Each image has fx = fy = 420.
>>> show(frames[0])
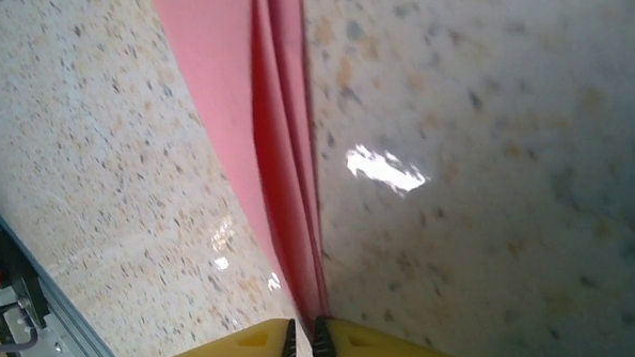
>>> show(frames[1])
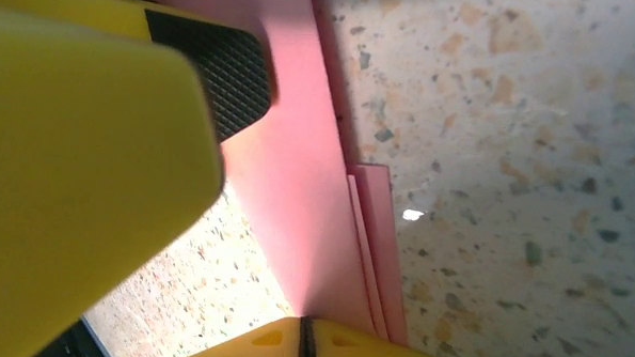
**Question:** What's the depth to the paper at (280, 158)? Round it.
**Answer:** Somewhere near 9 cm.

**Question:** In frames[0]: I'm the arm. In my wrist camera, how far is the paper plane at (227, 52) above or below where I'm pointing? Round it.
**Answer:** Should be 6 cm up.

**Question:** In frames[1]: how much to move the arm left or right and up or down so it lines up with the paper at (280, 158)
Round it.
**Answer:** Roughly 1 cm to the left and 4 cm up.

